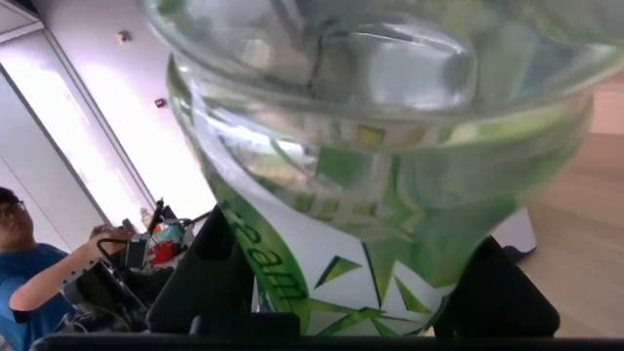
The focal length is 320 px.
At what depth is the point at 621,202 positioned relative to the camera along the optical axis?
39.6 centimetres

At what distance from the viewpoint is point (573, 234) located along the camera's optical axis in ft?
1.246

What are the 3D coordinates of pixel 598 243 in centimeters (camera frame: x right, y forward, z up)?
(32.5, 35.5, -7.4)

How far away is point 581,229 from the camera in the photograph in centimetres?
38.1

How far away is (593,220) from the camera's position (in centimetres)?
38.7

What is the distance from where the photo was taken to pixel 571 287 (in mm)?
321

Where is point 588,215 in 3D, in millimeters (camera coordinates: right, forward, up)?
(351, 398, -49)

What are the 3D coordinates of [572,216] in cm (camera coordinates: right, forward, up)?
(33.9, 40.6, -5.1)

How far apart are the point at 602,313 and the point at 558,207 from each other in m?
0.184

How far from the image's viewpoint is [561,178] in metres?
0.485

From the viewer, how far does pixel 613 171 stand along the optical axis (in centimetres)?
45.3

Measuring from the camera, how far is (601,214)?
1.284ft

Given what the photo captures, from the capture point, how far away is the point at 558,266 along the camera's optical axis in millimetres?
348
